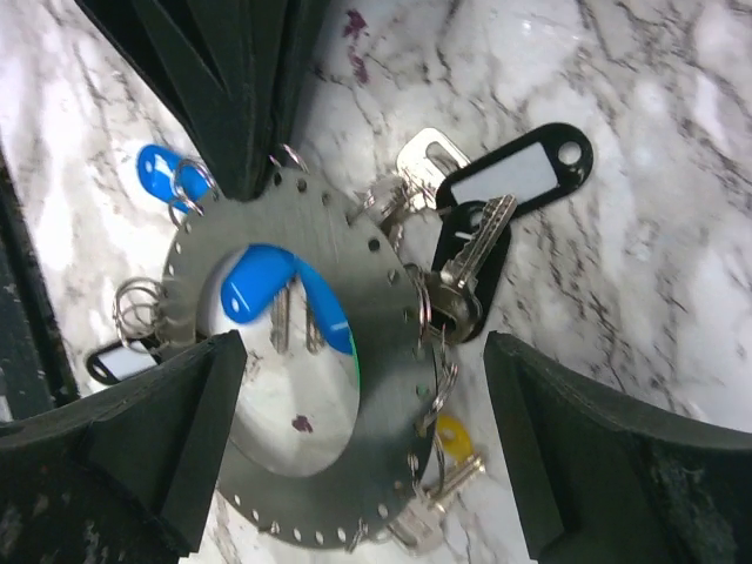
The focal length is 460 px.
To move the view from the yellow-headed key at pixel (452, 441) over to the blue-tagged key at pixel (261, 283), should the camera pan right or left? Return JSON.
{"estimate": "left"}

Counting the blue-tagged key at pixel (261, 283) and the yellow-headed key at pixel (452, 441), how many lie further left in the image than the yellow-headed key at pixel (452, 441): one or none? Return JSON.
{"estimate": "one"}

